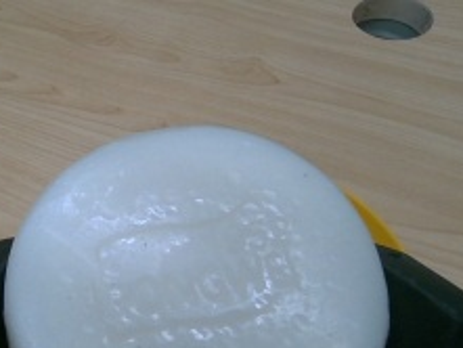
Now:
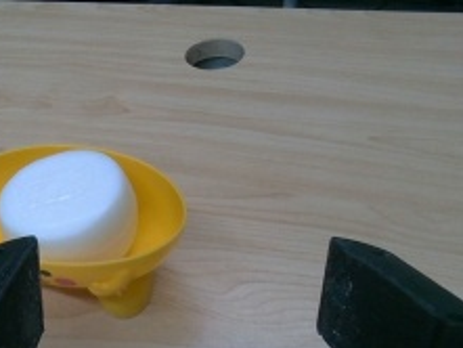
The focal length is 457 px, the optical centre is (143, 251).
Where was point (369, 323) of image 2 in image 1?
on the gripper
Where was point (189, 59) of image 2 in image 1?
[355, 19]
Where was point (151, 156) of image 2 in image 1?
[310, 150]
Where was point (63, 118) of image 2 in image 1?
[195, 79]
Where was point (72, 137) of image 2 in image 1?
[206, 107]
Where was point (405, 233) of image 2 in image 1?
out of view
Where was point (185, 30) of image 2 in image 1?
out of view
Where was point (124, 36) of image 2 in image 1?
out of view
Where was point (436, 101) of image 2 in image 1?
out of view
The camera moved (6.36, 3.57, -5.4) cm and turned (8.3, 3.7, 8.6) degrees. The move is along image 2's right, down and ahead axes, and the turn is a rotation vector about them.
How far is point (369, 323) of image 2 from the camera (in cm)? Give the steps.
Match in image 1: it moves with the camera, so can't triangulate
Depth by eye ≈ 8.7 cm
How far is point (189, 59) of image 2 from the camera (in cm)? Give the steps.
Match in image 1: (355, 19)
Lens distortion: small
Without the rotation = (355, 19) rotated by (-8.3, -3.7, -8.6) degrees = (280, 77)
Parallax in x = 280 − 189 = 91 px
Pixels from centre = 280 − 143 = 137 px
Depth = (focal length × move right − pixels from centre × move ahead) / parallax = (457 × 6.36 − 137 × (-5.4)) / 91 = (2906.52 − (-739.8)) / 91 = 3646.32 / 91 = 40.1 cm
